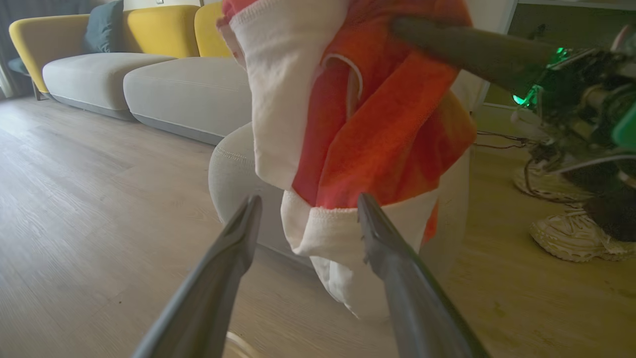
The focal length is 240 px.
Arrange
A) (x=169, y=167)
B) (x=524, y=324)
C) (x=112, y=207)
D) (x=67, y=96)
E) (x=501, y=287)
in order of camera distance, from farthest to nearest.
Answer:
(x=67, y=96) → (x=169, y=167) → (x=112, y=207) → (x=501, y=287) → (x=524, y=324)

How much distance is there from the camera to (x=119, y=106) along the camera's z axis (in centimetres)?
145.5

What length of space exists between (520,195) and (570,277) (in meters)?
0.389

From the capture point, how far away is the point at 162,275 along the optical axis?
2.182 ft

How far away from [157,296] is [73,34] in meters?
2.567

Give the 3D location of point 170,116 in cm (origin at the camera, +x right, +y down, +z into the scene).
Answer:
(-74.8, -28.6, 123.9)

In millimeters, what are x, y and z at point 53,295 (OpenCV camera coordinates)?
(-698, 329, 607)

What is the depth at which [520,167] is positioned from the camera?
1033 millimetres

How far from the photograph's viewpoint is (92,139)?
1.366 m

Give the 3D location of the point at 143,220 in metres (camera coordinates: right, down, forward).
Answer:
(-0.604, 0.171, 0.842)

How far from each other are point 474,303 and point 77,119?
7.903 ft

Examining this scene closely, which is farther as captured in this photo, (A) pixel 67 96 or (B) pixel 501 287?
(A) pixel 67 96

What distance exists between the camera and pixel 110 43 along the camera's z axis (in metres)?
1.877

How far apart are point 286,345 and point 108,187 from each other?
3.241ft

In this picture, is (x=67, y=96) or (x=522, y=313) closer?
(x=522, y=313)

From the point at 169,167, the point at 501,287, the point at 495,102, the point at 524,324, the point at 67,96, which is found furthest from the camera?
the point at 67,96

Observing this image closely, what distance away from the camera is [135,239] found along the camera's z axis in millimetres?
771

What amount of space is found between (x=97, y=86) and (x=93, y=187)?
0.845 metres

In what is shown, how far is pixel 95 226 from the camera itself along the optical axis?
32.12 inches

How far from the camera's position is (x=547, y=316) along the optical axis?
1.840 feet

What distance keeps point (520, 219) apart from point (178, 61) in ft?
5.864

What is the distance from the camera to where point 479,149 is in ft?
4.224
